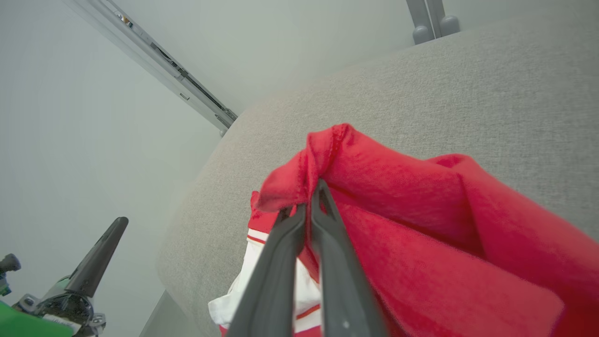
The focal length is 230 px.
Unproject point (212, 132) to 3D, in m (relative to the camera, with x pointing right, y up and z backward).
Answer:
(-0.388, 0.158, -1.041)

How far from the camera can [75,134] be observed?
71.2cm

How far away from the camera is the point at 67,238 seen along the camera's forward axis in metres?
0.695

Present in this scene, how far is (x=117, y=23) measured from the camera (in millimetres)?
900

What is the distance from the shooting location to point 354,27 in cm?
67.1

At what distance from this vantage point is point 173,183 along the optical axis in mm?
923

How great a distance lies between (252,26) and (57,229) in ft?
2.965

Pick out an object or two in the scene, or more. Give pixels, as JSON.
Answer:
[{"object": "red cloth", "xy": [374, 187]}]

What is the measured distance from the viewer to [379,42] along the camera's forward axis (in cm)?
68.1

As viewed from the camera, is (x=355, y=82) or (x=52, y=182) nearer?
(x=355, y=82)

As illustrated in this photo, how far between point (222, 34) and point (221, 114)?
1.460ft

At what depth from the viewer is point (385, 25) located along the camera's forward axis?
0.633 m

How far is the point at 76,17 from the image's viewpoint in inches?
27.93

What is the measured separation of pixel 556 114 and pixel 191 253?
49.9 cm

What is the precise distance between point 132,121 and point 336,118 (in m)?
0.819

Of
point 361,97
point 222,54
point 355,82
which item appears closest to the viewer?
point 361,97

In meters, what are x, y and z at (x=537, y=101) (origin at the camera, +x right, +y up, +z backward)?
(0.206, 0.057, -0.189)

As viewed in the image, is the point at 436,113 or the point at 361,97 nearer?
the point at 436,113
